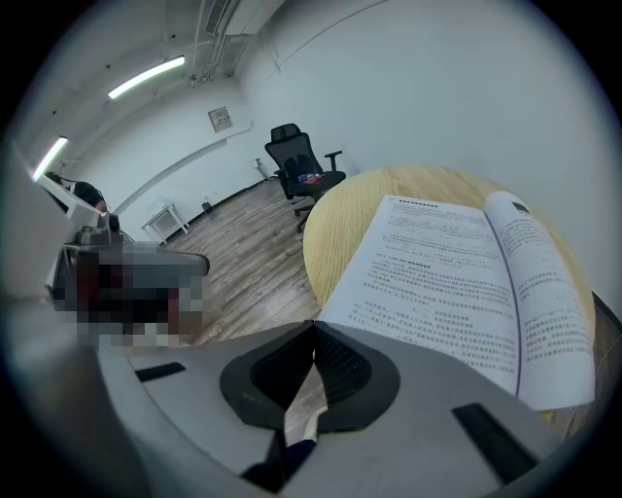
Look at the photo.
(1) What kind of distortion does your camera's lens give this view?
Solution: Curved, fisheye distortion
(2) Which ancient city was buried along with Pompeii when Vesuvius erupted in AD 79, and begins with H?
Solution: Herculaneum
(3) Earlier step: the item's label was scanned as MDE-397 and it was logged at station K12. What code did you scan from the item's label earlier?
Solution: MDE-397
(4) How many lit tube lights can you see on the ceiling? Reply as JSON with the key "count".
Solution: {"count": 2}
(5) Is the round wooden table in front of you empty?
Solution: No, it isn't.
(6) Tell me the distance between the book at (448, 273) and the surface at (304, 305). Answer in cm. Format: JSON
Solution: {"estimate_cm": 90.8}
